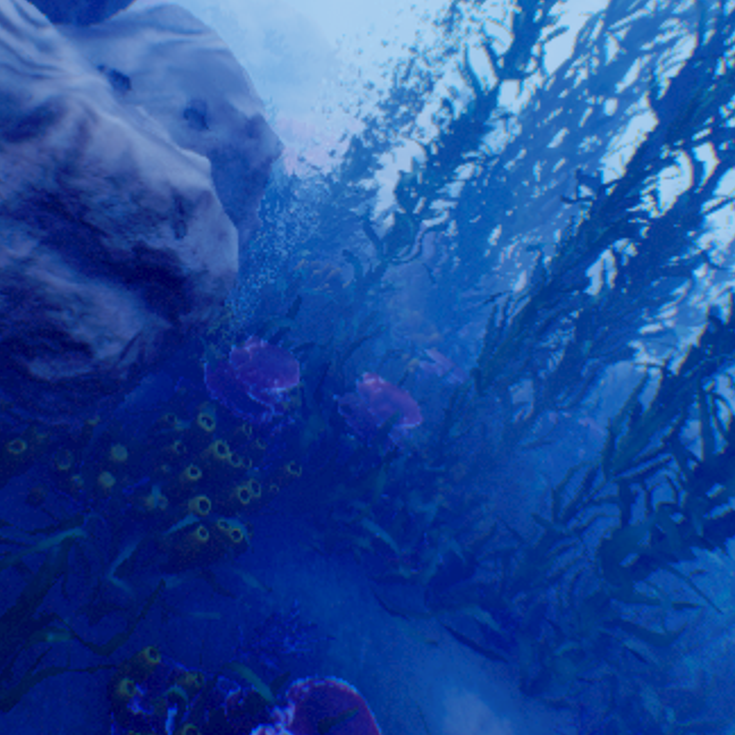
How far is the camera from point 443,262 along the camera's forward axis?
1113cm

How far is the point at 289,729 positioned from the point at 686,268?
5.79 metres

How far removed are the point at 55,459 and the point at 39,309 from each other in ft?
4.42

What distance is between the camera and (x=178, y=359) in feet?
23.5

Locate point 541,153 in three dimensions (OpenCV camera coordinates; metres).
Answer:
(2.46, -3.15, 10.50)

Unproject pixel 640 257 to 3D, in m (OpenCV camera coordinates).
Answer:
(2.76, -1.20, 7.82)

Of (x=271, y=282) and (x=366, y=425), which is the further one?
(x=271, y=282)

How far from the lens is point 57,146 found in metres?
4.47

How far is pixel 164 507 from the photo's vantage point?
590cm

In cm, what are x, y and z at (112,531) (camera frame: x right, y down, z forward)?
(-202, 124, 578)

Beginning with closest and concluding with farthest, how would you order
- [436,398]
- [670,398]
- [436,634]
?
[670,398]
[436,634]
[436,398]

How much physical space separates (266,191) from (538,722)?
7.64 meters

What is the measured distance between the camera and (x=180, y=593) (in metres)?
6.14

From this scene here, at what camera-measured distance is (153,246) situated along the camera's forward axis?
4.95 metres

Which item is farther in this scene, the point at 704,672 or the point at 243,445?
the point at 704,672

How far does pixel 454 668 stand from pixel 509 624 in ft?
2.61

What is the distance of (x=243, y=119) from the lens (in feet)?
24.0

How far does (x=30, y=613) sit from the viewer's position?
203 inches

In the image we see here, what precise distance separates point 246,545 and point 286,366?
1.57m

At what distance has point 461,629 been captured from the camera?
7730mm

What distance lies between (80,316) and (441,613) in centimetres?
427

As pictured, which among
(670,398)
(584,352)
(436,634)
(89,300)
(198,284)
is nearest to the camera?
(89,300)
